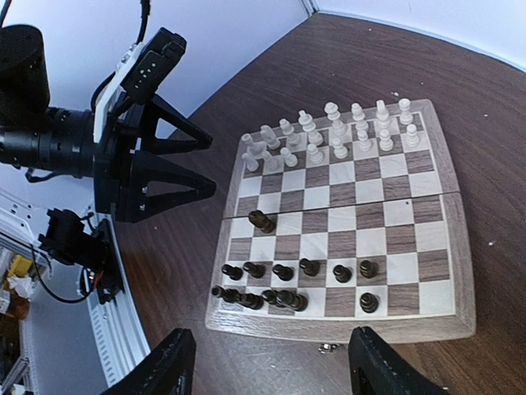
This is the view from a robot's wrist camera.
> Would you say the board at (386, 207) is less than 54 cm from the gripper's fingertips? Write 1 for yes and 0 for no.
1
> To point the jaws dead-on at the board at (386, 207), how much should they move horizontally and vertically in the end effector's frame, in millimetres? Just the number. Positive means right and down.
[122, 34]
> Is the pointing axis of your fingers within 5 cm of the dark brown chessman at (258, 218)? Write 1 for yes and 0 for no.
0
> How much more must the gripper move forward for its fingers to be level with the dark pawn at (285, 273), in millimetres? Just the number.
159
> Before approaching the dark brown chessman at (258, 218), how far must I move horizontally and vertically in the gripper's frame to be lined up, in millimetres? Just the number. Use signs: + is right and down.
[-12, 67]
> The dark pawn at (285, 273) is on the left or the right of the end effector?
right
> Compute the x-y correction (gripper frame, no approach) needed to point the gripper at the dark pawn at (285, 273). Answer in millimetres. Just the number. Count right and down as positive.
[17, 97]
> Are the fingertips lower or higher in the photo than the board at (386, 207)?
lower
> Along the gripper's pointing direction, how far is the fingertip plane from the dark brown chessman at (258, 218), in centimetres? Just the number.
22.3
